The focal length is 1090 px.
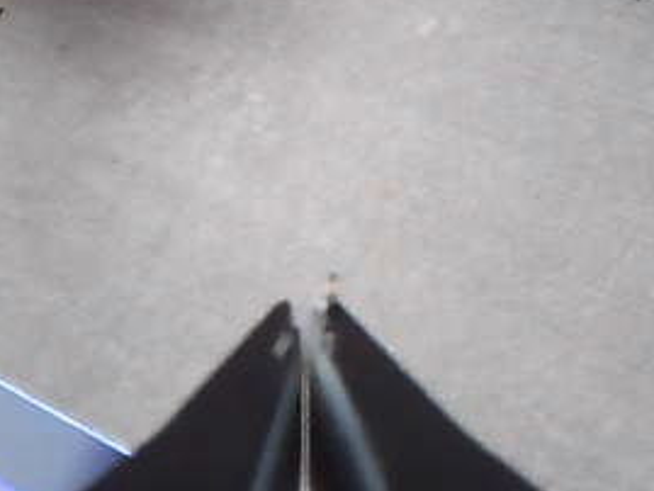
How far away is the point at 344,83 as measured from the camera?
47.0cm

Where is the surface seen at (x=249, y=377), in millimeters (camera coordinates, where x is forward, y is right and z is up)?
(109, -8, -13)

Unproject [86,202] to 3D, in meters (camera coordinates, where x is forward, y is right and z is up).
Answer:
(0.494, -0.109, 0.019)

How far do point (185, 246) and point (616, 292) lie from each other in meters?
0.18

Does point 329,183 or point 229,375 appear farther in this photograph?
point 329,183

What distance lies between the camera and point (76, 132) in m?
0.50

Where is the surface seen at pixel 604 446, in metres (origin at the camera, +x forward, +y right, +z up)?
(0.414, 0.101, -0.072)

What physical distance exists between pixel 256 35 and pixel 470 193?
12.3 centimetres

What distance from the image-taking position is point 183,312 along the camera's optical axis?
471mm

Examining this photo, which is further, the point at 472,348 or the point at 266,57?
the point at 266,57

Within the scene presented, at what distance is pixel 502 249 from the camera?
0.44 metres

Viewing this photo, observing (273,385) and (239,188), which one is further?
(239,188)

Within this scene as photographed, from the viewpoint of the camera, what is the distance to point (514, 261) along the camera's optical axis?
435mm

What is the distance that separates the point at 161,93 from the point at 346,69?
88 millimetres

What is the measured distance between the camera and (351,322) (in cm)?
12.4

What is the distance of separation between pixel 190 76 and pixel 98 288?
0.10 metres

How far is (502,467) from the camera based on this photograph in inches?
3.69

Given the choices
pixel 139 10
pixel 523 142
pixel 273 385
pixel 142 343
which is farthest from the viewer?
pixel 139 10

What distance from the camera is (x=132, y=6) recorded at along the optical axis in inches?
19.95

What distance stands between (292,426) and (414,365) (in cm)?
33.0

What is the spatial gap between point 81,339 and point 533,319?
0.19 m

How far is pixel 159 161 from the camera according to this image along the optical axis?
0.49 metres

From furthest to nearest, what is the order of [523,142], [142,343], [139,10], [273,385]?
[139,10] → [142,343] → [523,142] → [273,385]
